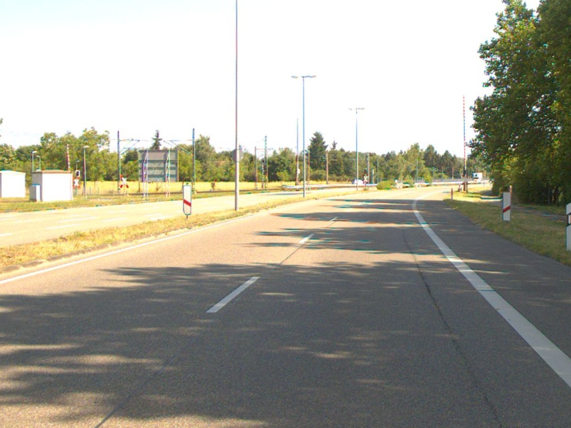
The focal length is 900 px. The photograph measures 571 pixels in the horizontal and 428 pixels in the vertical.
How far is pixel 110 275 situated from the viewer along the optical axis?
15230 millimetres

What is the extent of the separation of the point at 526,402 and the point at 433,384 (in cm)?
85

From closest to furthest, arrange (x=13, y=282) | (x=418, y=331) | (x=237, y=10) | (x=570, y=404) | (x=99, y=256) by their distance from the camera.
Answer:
(x=570, y=404) → (x=418, y=331) → (x=13, y=282) → (x=99, y=256) → (x=237, y=10)

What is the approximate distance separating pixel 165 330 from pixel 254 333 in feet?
3.09

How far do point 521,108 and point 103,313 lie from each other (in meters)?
52.8

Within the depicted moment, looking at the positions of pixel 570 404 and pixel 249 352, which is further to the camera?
pixel 249 352

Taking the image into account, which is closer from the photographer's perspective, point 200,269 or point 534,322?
point 534,322

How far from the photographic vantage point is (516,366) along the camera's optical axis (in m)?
7.53

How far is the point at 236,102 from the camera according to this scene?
43409 millimetres

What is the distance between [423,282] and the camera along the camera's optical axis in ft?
45.4

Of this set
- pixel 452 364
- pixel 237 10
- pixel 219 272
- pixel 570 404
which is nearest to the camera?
pixel 570 404

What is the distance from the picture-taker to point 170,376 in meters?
7.36

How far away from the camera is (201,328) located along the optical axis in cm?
971

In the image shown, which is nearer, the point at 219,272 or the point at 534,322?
the point at 534,322

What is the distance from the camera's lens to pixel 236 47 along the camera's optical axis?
43383 millimetres

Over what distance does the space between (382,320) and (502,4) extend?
5794 centimetres

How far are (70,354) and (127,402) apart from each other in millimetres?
1896

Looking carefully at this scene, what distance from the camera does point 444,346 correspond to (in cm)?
849

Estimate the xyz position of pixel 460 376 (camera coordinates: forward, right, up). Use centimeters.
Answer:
(717, 139, -124)

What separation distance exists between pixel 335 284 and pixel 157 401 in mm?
7387

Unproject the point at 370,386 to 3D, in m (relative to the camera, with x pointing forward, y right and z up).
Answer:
(7.09, 0.67, -1.28)

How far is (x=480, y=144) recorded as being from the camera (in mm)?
65552

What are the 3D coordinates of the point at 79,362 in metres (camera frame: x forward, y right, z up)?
(8.02, -1.74, -1.20)
